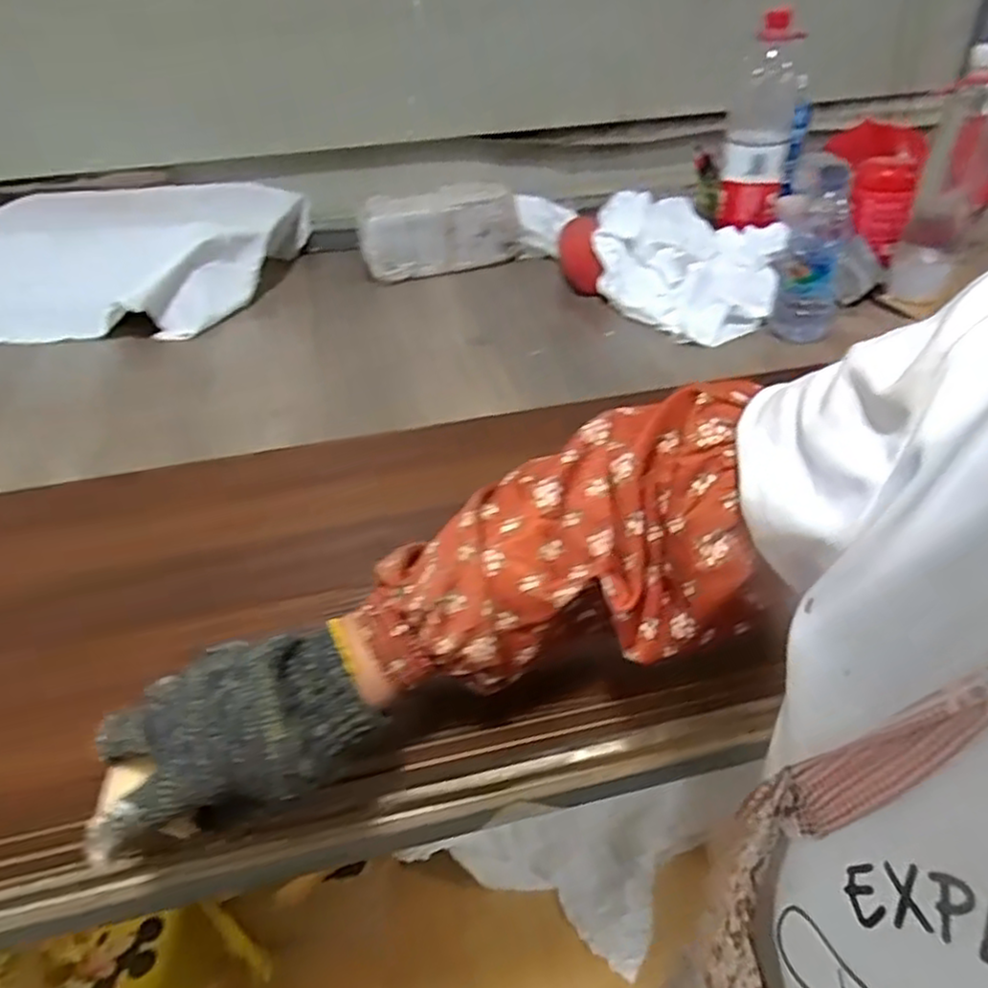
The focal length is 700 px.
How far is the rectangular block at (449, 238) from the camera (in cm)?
109.4
